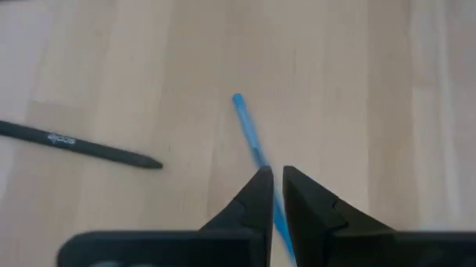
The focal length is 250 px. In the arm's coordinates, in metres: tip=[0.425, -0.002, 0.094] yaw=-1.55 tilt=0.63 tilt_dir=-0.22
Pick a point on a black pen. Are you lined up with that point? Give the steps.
Black pen: at (55, 140)
Going straight down, the gripper lands at: (241, 191)
Gap right in the image: about -0.135 m
Gap up in the image: about 0.034 m
Image right, in the arm's axes = (cos(yaw), sin(yaw)) = (cos(-1.55), sin(-1.55)) = (0.021, -1.000)
Image up, in the arm's axes = (-sin(yaw), cos(yaw)) = (1.000, 0.021)
Move = gap right * image right + gap up * image up = -0.135 * (0.021, -1.000) + 0.034 * (1.000, 0.021) = (0.031, 0.136) m
Goal = tip + move = (0.425, -0.002) + (0.031, 0.136) = (0.456, 0.134) m
Length of the move = sqrt(0.031^2 + 0.136^2) = 0.139 m
Lined up (within 0.02 m)? 0.139 >= 0.02, so no
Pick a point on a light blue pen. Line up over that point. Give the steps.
Light blue pen: at (238, 101)
Going straight down, the gripper lands at: (241, 191)
Gap right in the image: about -0.004 m
Gap up in the image: about 0.074 m
Image right, in the arm's axes = (cos(yaw), sin(yaw)) = (cos(-1.55), sin(-1.55)) = (0.021, -1.000)
Image up, in the arm's axes = (-sin(yaw), cos(yaw)) = (1.000, 0.021)
Move = gap right * image right + gap up * image up = -0.004 * (0.021, -1.000) + 0.074 * (1.000, 0.021) = (0.074, 0.006) m
Goal = tip + move = (0.425, -0.002) + (0.074, 0.006) = (0.499, 0.004) m
Length of the move = sqrt(0.074^2 + 0.006^2) = 0.074 m
Lined up before moving (within 0.02 m)? 0.074 >= 0.02, so no
